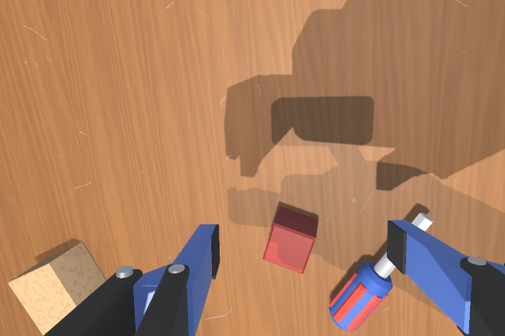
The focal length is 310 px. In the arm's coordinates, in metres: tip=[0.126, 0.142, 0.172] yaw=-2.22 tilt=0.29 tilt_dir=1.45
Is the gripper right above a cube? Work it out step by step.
Cube: pixel (291, 239)
Going straight down, the gripper lands at: (315, 185)
Error right in the picture ~ -0.012 m
Error up in the picture ~ -0.027 m
Picture right, in the arm's axes = (cos(yaw), sin(yaw)) = (cos(-2.22), sin(-2.22)) = (-0.605, -0.797)
Picture up, in the arm's axes = (-sin(yaw), cos(yaw)) = (0.797, -0.605)
Move = error right * picture right + error up * picture up = -0.012 * (-0.605, -0.797) + (-0.027) * (0.797, -0.605) = (-0.014, 0.026) m
Goal = tip + move = (0.126, 0.142) + (-0.014, 0.026) = (0.112, 0.168) m
Length of the move = sqrt((-0.014)**2 + 0.026**2) = 0.030 m
Lined up (within 0.02 m)? 0.030 >= 0.02, so no
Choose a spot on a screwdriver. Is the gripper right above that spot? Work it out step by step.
Screwdriver: pixel (366, 288)
Going straight down, the gripper lands at: (315, 185)
Error right in the picture ~ 0.036 m
Error up in the picture ~ -0.059 m
Picture right, in the arm's axes = (cos(yaw), sin(yaw)) = (cos(-2.22), sin(-2.22)) = (-0.605, -0.797)
Picture up, in the arm's axes = (-sin(yaw), cos(yaw)) = (0.797, -0.605)
Move = error right * picture right + error up * picture up = 0.036 * (-0.605, -0.797) + (-0.059) * (0.797, -0.605) = (-0.069, 0.007) m
Goal = tip + move = (0.126, 0.142) + (-0.069, 0.007) = (0.057, 0.149) m
Length of the move = sqrt((-0.069)**2 + 0.007**2) = 0.069 m
Lined up (within 0.02 m)? 0.069 >= 0.02, so no
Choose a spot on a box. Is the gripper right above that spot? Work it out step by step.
Box: pixel (57, 285)
Going straight down, the gripper lands at: (315, 185)
Error right in the picture ~ -0.194 m
Error up in the picture ~ -0.085 m
Picture right, in the arm's axes = (cos(yaw), sin(yaw)) = (cos(-2.22), sin(-2.22)) = (-0.605, -0.797)
Picture up, in the arm's axes = (-sin(yaw), cos(yaw)) = (0.797, -0.605)
Move = error right * picture right + error up * picture up = -0.194 * (-0.605, -0.797) + (-0.085) * (0.797, -0.605) = (0.050, 0.206) m
Goal = tip + move = (0.126, 0.142) + (0.050, 0.206) = (0.176, 0.348) m
Length of the move = sqrt(0.050**2 + 0.206**2) = 0.212 m
Lined up (within 0.02 m)? 0.212 >= 0.02, so no
